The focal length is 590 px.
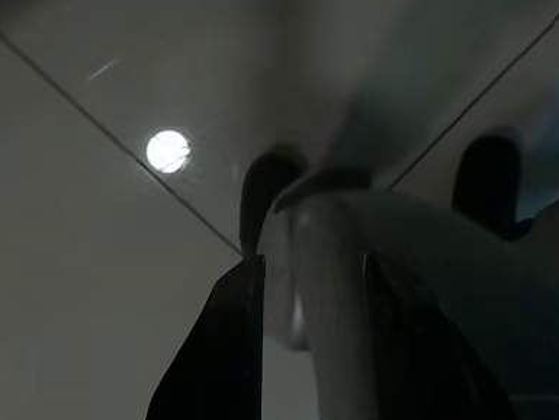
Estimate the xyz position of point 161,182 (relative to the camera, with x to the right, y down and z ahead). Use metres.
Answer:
(-0.119, -0.028, 0.602)

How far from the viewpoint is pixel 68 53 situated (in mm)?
566

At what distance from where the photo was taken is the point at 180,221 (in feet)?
2.016

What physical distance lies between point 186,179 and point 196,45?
13.2 cm

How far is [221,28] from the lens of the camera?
0.573 m

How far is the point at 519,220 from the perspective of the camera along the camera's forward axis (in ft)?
2.113

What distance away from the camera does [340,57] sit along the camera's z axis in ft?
1.955

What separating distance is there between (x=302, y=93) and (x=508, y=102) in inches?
8.93

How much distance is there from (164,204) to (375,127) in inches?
9.13

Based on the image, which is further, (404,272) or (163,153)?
(163,153)

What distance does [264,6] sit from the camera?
57.4 centimetres

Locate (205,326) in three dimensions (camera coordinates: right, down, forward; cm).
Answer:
(-1.1, 1.7, 8.6)

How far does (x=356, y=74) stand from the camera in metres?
0.604

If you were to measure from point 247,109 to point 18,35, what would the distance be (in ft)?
0.745

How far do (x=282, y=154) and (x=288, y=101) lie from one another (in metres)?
0.055

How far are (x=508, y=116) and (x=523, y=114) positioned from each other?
0.058ft

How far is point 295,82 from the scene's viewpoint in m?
0.596

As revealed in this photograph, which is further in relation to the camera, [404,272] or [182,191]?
[182,191]

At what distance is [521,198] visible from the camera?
2.177 ft

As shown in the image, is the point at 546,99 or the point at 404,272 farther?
the point at 546,99

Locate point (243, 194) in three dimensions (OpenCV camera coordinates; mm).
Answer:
(-37, -17, 614)
